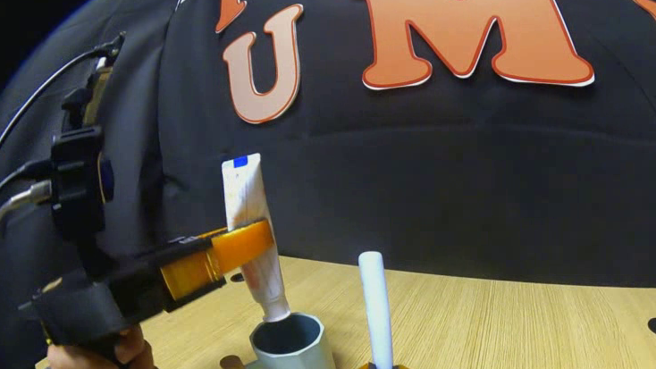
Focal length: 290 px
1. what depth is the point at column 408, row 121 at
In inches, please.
Approximately 18.8 inches.
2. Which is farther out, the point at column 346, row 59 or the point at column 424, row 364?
The point at column 346, row 59 lies farther out.
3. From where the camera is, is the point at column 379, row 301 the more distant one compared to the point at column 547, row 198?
No
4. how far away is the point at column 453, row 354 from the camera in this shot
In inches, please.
11.5 inches or so.
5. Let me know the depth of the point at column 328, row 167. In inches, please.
The camera is 24.1 inches from the point at column 328, row 167.
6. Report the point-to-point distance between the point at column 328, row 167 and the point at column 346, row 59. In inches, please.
I get 10.2 inches.
